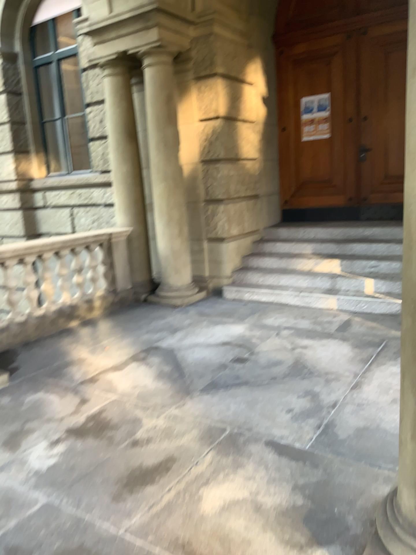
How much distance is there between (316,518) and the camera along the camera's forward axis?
2.06 meters

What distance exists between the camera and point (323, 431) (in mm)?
2748

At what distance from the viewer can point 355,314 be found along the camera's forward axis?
16.1ft

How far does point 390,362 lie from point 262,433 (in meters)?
1.44

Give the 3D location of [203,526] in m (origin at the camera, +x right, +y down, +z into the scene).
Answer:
(-0.02, 1.13, 2.06)

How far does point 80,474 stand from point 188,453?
0.60 meters

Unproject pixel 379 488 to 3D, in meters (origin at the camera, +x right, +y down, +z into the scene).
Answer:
(0.82, 1.03, 2.21)

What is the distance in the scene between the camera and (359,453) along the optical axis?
2498 mm

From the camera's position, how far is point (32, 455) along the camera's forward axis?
107 inches

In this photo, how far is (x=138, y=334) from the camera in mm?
4789

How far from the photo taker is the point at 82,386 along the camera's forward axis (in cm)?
361

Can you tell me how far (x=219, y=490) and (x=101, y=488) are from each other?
60 cm

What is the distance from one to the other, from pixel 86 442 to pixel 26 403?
2.72 feet

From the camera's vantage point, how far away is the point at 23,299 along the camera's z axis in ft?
16.4

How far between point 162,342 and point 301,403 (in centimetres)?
175

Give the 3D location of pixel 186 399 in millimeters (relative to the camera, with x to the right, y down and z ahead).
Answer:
(-147, 903, 3283)

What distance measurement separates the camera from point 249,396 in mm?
3248
